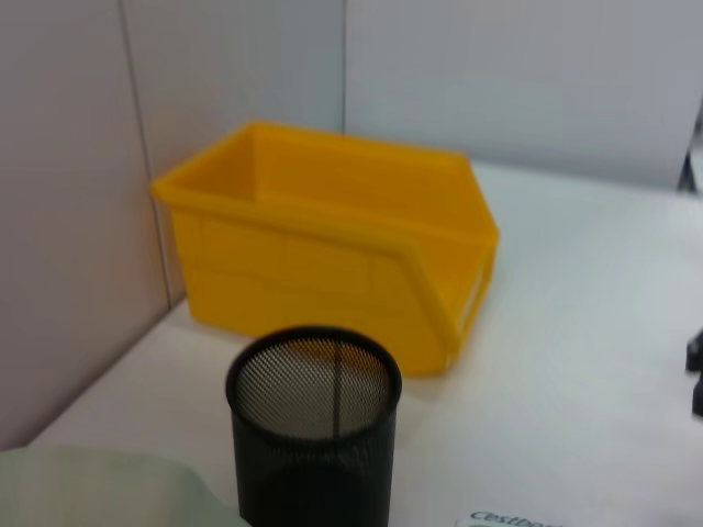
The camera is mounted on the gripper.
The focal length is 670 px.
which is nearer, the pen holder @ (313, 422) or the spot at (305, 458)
Should be the spot at (305, 458).
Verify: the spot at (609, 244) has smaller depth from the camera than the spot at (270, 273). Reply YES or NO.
NO.
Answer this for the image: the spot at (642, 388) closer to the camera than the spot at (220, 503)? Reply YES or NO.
NO.
